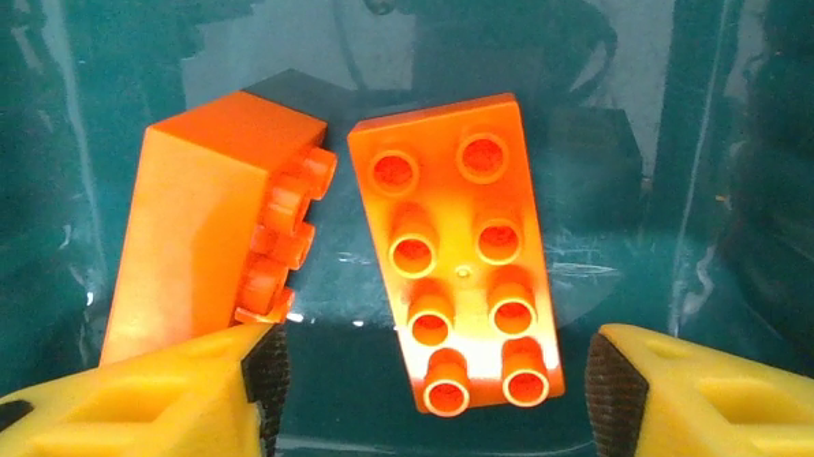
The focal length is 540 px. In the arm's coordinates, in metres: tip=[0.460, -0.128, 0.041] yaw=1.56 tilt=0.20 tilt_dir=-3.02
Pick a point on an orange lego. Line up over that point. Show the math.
Orange lego: pixel (444, 176)
Where the gripper would land: (438, 327)
Offset right in the picture ~ 0.002 m
Offset up in the picture ~ 0.029 m
Picture right, in the arm's axes = (cos(yaw), sin(yaw)) = (cos(1.56), sin(1.56)) = (0.011, 1.000)
Picture up, in the arm's axes = (-sin(yaw), cos(yaw)) = (-1.000, 0.011)
Move = offset right * picture right + offset up * picture up = 0.002 * (0.011, 1.000) + 0.029 * (-1.000, 0.011) = (-0.029, 0.002) m
Goal = tip + move = (0.460, -0.128) + (-0.029, 0.002) = (0.431, -0.126) m
Length of the move = sqrt((-0.029)**2 + 0.002**2) = 0.029 m
Lined up before the move (within 0.02 m)? 0.029 >= 0.02, so no
